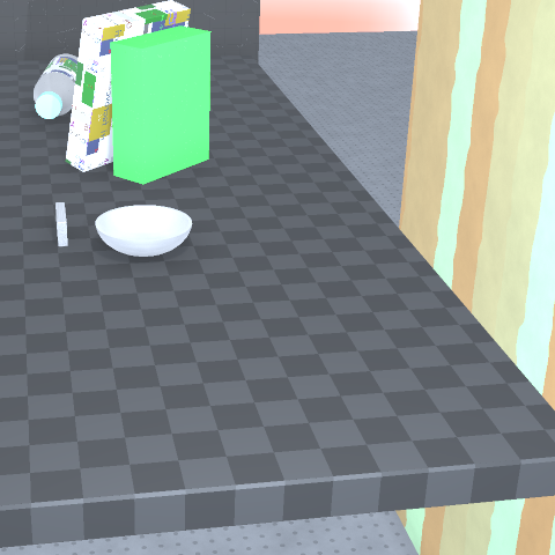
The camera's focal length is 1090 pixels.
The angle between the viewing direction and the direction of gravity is 65 deg.
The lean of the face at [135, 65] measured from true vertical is 0 deg.
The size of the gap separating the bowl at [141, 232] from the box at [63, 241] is 0.026 metres.
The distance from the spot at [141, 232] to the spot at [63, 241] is 0.072 metres.
